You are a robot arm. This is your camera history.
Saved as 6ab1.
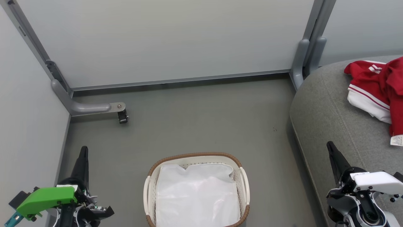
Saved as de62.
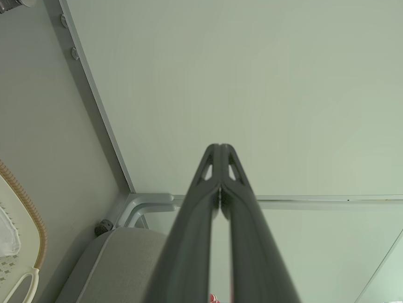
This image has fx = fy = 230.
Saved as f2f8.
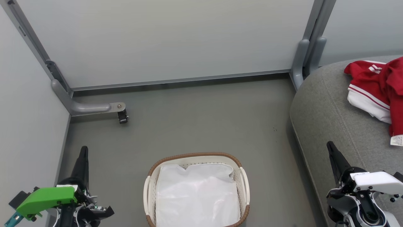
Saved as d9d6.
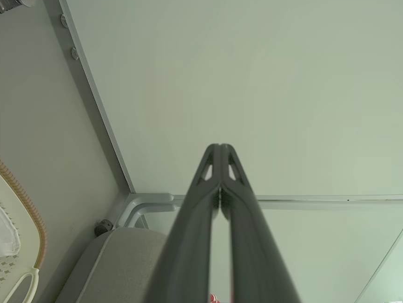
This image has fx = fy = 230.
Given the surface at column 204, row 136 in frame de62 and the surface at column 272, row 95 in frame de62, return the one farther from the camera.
The surface at column 204, row 136 in frame de62
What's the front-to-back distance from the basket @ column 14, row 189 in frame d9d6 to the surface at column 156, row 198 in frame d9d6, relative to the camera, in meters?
Roughly 0.574 metres
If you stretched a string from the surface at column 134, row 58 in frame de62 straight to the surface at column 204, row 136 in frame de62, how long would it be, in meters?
Roughly 0.319 metres
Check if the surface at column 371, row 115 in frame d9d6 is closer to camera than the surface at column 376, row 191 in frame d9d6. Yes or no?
Yes
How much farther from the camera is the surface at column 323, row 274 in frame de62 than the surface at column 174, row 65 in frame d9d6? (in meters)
0.549 metres
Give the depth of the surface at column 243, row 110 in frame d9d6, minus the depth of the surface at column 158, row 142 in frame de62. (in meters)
-0.114 metres
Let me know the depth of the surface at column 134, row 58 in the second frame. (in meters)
Roughly 0.625 metres
